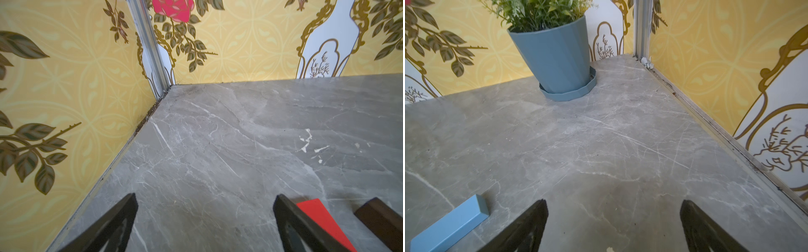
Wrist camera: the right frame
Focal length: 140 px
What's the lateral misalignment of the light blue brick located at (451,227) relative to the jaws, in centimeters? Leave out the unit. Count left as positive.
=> 17.6
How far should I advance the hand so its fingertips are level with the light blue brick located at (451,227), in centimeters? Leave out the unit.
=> 2.9
